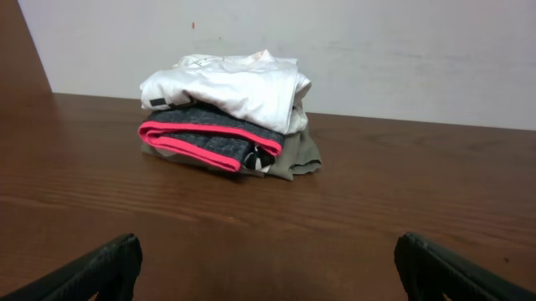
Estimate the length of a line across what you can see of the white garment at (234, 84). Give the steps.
True size ~ 19.7 cm
Edge pixels: (159, 71), (301, 96)
Apparent size = sqrt((301 - 159)**2 + (96 - 71)**2) = 144 px
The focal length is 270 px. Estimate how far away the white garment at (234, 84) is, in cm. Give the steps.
Distance = focal length * true size / apparent size = 270 * 19.7 / 144 = 36.9 cm
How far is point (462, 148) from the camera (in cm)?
51.1
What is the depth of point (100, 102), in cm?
61.1
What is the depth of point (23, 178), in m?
0.372
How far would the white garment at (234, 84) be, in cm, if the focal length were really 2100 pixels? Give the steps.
Distance = focal length * true size / apparent size = 2100 * 19.7 / 144 = 287.3 cm
